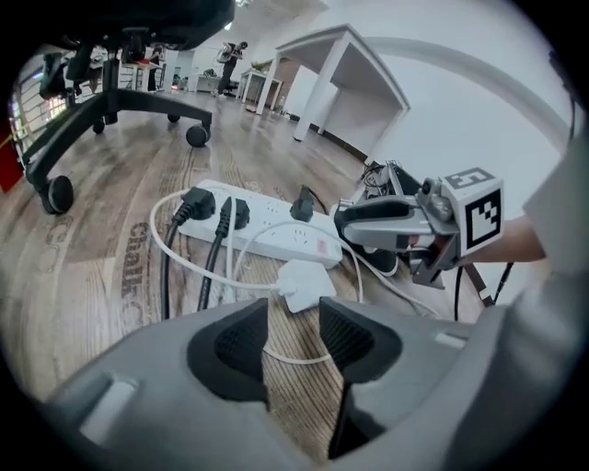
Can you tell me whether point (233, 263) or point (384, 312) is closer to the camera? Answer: Point (384, 312)
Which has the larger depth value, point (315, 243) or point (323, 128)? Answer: Point (323, 128)
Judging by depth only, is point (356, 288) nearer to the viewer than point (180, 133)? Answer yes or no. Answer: Yes
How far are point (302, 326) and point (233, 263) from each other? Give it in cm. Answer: Approx. 10 cm
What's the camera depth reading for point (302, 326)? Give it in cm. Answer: Approx. 13 cm
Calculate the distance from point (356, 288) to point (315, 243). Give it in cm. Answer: Approx. 10 cm
